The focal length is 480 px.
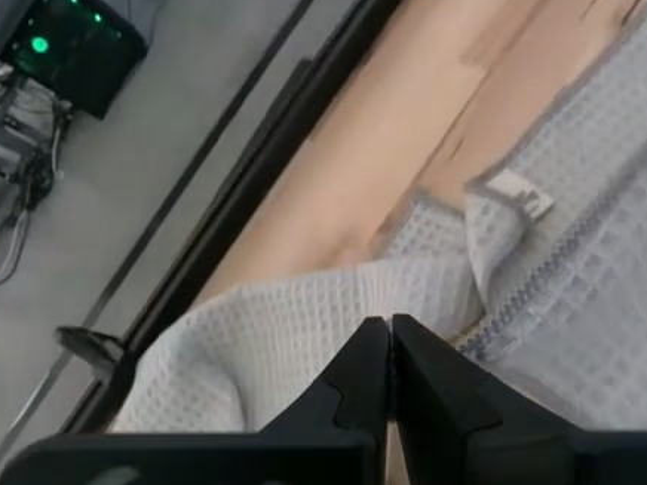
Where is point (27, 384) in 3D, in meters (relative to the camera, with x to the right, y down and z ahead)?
(-1.258, 0.607, 2.060)

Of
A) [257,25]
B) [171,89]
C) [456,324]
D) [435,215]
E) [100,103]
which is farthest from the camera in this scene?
[100,103]

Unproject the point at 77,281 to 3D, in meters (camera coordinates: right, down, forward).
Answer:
(-1.062, 0.168, 2.108)

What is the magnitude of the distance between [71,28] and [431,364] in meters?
2.655

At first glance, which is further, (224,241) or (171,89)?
(171,89)

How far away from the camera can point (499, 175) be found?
9.69 inches

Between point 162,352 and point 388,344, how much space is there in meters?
0.222

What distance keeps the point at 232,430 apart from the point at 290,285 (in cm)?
8.8

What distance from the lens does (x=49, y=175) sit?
8.270 feet

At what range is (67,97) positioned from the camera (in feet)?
7.680

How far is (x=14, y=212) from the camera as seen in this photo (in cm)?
260.2

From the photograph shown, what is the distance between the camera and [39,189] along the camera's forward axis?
2.530 m

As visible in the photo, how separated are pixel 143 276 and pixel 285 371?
173.3 cm

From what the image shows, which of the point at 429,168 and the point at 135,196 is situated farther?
the point at 135,196

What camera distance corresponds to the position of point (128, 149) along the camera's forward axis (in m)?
2.242

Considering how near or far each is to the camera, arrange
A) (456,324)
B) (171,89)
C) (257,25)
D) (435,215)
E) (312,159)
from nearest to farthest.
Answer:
(456,324) < (435,215) < (312,159) < (257,25) < (171,89)

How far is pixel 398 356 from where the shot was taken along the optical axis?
8.8 centimetres

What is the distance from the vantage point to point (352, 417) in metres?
0.061

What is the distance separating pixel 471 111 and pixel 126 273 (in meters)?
1.875

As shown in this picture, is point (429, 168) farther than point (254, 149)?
No

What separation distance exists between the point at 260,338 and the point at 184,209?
1658mm

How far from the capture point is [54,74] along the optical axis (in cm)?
227.5

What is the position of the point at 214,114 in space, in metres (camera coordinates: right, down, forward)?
(-0.437, -0.512, 1.959)
